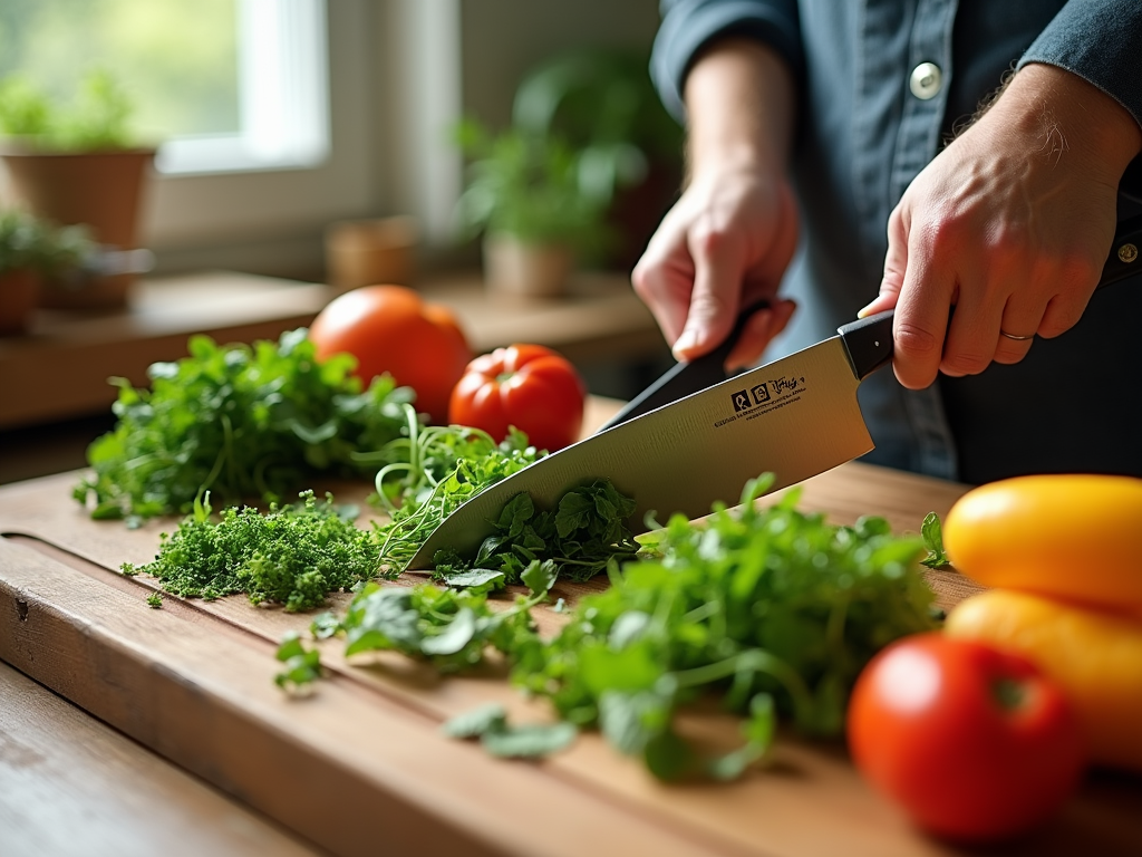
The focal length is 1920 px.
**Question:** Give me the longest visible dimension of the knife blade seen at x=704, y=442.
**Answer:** roughly 204 millimeters

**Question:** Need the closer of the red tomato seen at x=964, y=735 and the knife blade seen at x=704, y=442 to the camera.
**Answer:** the red tomato

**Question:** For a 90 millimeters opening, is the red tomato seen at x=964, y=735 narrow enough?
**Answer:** yes

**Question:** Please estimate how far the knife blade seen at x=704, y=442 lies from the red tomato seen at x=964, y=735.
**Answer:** roughly 217 millimeters

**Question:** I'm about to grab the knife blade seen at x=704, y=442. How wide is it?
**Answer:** roughly 45 millimeters

